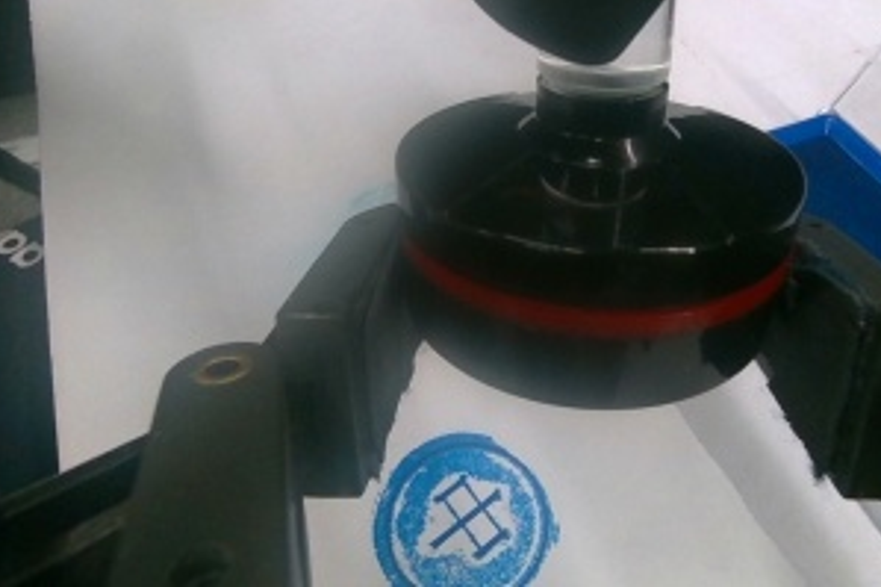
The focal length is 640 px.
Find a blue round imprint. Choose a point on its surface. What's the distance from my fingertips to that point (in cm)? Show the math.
Where the fingertips would meet: at (579, 270), depth ≈ 11.2 cm
Blue round imprint: at (467, 511), depth ≈ 15.9 cm
Forward = object depth - fingertip depth = 15.9 - 11.2 = 4.7 cm
Right of the fingertips ≈ -2.4 cm
Down from the fingertips ≈ 6.3 cm
Total distance = sqrt(forward^2 + right^2 + down^2) = sqrt(4.7^2 + (-2.4)^2 + 6.3^2) = 8.2 cm
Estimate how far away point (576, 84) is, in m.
0.074
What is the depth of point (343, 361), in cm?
6.8
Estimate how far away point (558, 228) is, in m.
0.071
